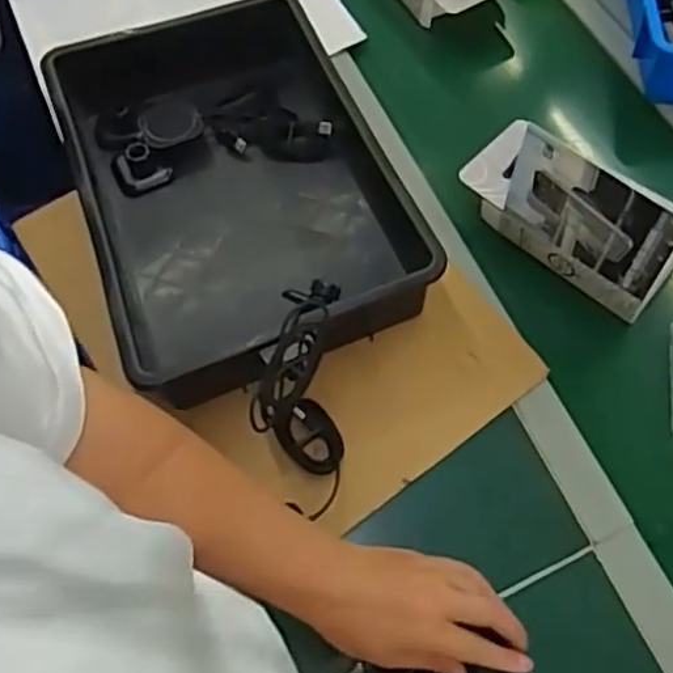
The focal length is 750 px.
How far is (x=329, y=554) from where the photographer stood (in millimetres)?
518

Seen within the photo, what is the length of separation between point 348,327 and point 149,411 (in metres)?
0.199

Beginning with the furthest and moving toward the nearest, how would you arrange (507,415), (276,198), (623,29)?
(623,29), (276,198), (507,415)

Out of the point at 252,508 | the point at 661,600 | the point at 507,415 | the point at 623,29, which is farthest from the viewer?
the point at 623,29

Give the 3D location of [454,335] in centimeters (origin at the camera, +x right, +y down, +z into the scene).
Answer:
(11.4, -0.2, 70.7)

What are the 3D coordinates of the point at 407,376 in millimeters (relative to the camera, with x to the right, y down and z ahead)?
(68, 35, 693)

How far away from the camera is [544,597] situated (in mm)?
596

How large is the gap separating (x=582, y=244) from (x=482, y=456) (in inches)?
8.37

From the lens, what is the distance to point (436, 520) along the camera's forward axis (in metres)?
0.633

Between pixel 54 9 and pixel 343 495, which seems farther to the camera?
pixel 54 9

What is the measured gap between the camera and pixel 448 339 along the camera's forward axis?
705mm

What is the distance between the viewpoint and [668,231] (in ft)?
1.909

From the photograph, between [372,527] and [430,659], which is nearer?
[430,659]

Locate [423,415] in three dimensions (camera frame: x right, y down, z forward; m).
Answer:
(0.080, 0.069, 0.674)

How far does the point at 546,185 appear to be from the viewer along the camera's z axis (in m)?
0.649

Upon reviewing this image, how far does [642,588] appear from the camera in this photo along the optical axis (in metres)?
0.597

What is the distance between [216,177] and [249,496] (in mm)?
428

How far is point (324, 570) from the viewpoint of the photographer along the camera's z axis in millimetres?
509

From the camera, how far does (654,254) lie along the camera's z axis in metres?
0.611

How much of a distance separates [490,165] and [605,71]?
0.994 ft

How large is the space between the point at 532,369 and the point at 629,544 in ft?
0.548

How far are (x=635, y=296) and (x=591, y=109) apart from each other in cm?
37.9

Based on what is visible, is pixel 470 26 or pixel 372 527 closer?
pixel 372 527
